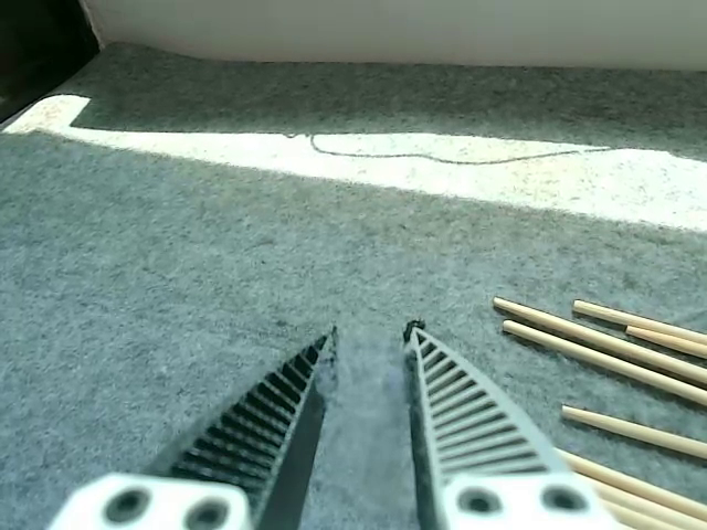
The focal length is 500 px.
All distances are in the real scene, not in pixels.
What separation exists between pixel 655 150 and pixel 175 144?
34.6 cm

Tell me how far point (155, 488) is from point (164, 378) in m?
0.18

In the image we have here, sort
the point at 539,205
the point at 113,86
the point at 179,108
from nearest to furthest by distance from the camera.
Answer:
the point at 539,205, the point at 179,108, the point at 113,86

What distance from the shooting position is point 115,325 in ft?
0.90

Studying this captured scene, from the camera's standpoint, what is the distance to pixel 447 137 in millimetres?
358

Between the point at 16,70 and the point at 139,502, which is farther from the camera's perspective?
the point at 16,70

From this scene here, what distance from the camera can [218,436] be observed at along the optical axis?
0.303 ft

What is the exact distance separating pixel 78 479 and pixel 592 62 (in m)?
0.44

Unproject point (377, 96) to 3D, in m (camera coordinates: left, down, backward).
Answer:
(-0.020, -0.139, -0.412)

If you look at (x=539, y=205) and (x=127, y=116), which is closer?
(x=539, y=205)

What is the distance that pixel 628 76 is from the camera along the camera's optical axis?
384mm

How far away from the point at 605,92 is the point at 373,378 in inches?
11.51

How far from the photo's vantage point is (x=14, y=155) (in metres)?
0.42

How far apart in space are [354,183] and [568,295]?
0.505 feet

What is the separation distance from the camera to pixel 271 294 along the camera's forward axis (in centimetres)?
27.5

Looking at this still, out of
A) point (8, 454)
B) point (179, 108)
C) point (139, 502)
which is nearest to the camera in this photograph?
point (139, 502)

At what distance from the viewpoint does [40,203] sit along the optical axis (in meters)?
0.36

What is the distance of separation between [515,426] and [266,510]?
0.152 ft

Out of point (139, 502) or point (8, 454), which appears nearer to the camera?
point (139, 502)

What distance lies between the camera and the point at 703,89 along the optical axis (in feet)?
1.18

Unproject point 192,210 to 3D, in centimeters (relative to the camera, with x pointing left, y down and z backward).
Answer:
(10.8, -3.7, -33.7)

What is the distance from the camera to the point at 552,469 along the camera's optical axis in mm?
81

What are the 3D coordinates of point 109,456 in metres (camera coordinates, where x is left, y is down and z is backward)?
(0.107, 0.085, -0.220)
